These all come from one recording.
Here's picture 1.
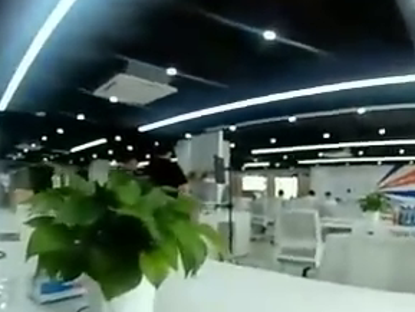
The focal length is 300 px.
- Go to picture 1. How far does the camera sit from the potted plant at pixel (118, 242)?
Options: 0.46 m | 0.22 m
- 0.46 m
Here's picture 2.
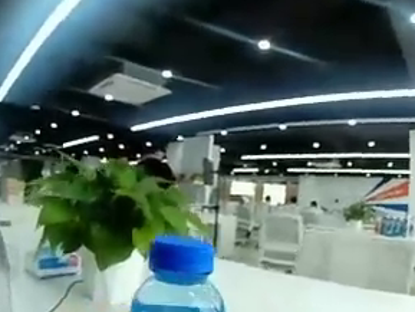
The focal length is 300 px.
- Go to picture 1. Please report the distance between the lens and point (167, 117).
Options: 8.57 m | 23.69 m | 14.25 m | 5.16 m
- 5.16 m
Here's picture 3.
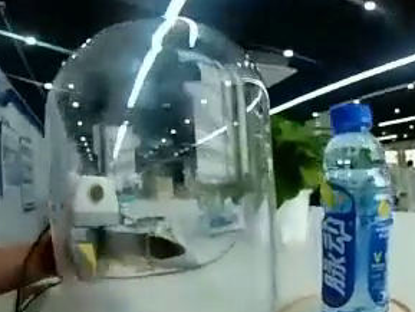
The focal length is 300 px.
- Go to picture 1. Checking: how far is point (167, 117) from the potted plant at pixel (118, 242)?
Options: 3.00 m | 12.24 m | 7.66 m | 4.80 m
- 4.80 m
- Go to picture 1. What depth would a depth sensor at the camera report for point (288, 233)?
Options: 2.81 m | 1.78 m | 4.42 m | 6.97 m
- 2.81 m
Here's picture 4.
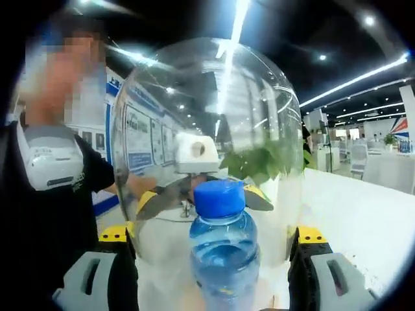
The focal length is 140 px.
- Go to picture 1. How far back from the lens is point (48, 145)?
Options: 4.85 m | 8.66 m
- 4.85 m
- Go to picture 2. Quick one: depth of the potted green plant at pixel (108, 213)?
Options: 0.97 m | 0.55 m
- 0.55 m
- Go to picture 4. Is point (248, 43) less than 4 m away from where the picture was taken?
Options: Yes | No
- Yes
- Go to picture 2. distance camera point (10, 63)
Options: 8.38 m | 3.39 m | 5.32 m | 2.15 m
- 3.39 m
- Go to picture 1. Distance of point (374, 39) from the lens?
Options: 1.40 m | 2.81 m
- 2.81 m
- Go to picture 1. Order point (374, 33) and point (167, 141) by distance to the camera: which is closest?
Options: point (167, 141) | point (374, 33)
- point (374, 33)
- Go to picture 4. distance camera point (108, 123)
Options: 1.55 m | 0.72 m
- 1.55 m
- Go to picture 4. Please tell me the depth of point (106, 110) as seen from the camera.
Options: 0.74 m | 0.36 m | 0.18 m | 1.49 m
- 1.49 m
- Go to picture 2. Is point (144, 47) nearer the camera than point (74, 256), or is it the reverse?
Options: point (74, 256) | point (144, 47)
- point (74, 256)
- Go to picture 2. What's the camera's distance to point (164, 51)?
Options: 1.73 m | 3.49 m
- 3.49 m
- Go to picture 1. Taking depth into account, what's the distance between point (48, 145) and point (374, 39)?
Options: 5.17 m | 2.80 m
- 5.17 m
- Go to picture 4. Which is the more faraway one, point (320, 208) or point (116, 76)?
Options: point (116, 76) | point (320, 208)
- point (116, 76)
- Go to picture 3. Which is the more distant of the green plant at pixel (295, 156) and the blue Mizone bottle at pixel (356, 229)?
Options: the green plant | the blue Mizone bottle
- the green plant
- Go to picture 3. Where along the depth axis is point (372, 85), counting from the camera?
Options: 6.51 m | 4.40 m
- 4.40 m
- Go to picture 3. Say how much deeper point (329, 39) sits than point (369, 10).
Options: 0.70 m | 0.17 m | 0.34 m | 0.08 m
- 0.70 m
